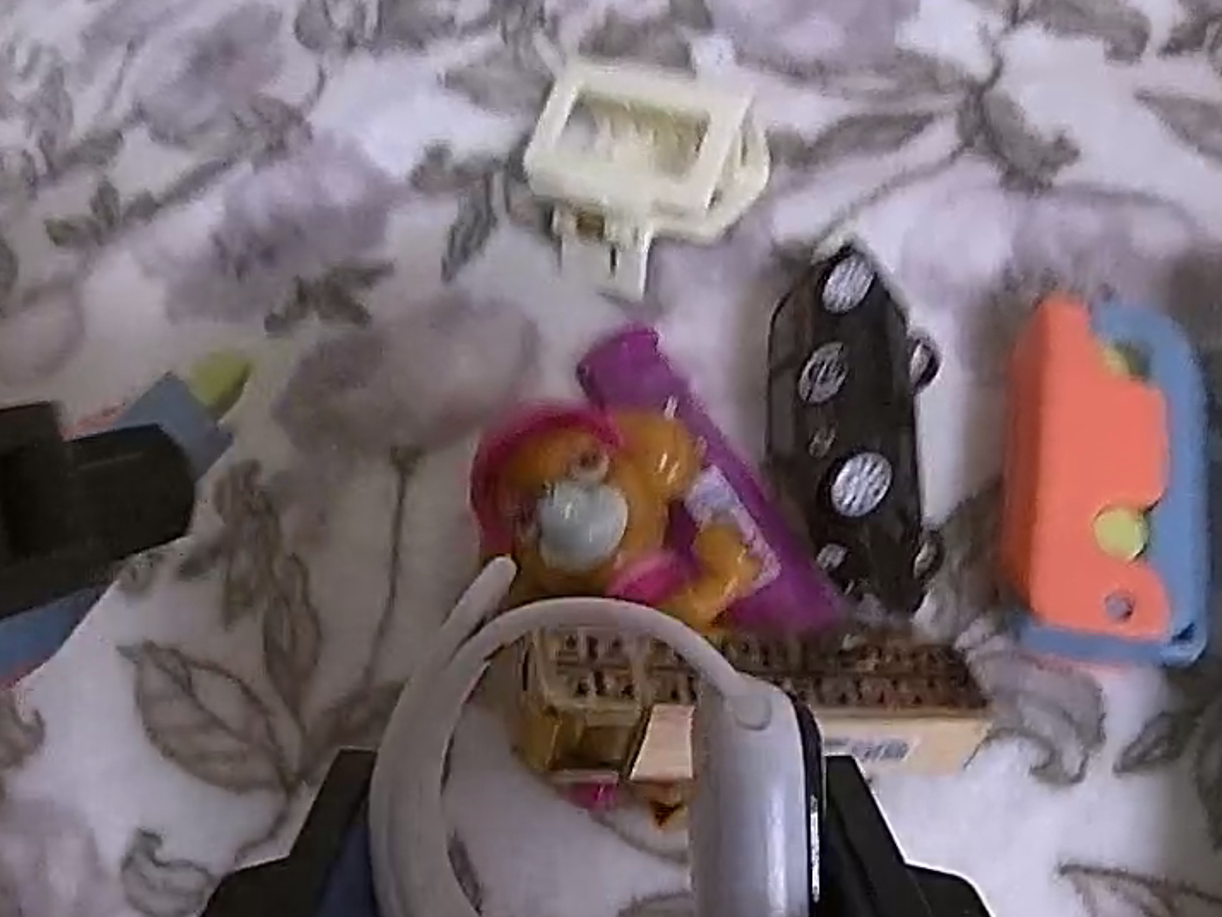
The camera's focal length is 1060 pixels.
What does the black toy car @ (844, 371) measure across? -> 1.1in
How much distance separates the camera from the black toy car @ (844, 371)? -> 7.4in
